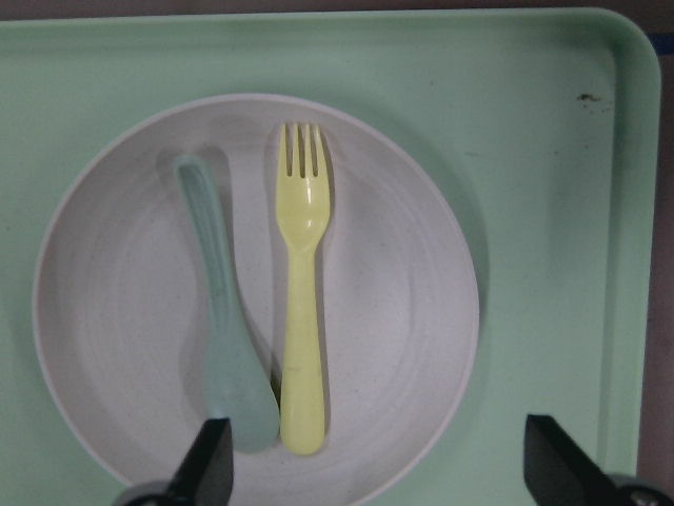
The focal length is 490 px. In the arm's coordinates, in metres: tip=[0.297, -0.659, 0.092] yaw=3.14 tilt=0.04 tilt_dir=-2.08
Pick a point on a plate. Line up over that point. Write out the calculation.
Plate: at (120, 316)
Where the gripper would land: (361, 358)
Error right in the image ≈ -0.117 m
Error up in the image ≈ 0.026 m
Image right, in the arm's axes = (cos(yaw), sin(yaw)) = (cos(3.14), sin(3.14)) = (-1.000, 0.002)
Image up, in the arm's axes = (-sin(yaw), cos(yaw)) = (-0.002, -1.000)
Move = error right × image right + error up × image up = -0.117 × (-1.000, 0.002) + 0.026 × (-0.002, -1.000) = (0.117, -0.026) m
Target = tip + move = (0.297, -0.659) + (0.117, -0.026) = (0.414, -0.685) m
Length of the move = √(0.117² + (-0.026)²) = 0.120 m
Lined up before the move (within 0.02 m)? 0.120 ≥ 0.02, so no
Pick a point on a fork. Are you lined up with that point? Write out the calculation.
Fork: at (302, 185)
Where the gripper would land: (361, 358)
Error right in the image ≈ -0.026 m
Error up in the image ≈ 0.086 m
Image right, in the arm's axes = (cos(yaw), sin(yaw)) = (cos(3.14), sin(3.14)) = (-1.000, 0.002)
Image up, in the arm's axes = (-sin(yaw), cos(yaw)) = (-0.002, -1.000)
Move = error right × image right + error up × image up = -0.026 × (-1.000, 0.002) + 0.086 × (-0.002, -1.000) = (0.026, -0.086) m
Target = tip + move = (0.297, -0.659) + (0.026, -0.086) = (0.323, -0.745) m
Length of the move = √(0.026² + (-0.086)²) = 0.090 m
Lined up (within 0.02 m)? 0.090 ≥ 0.02, so no
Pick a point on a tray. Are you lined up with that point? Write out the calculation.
Tray: at (524, 110)
Where the gripper would land: (361, 358)
Error right in the image ≈ 0.081 m
Error up in the image ≈ 0.120 m
Image right, in the arm's axes = (cos(yaw), sin(yaw)) = (cos(3.14), sin(3.14)) = (-1.000, 0.002)
Image up, in the arm's axes = (-sin(yaw), cos(yaw)) = (-0.002, -1.000)
Move = error right × image right + error up × image up = 0.081 × (-1.000, 0.002) + 0.120 × (-0.002, -1.000) = (-0.081, -0.120) m
Target = tip + move = (0.297, -0.659) + (-0.081, -0.120) = (0.216, -0.779) m
Length of the move = √((-0.081)² + (-0.120)²) = 0.145 m
Lined up (within 0.02 m)? 0.145 ≥ 0.02, so no
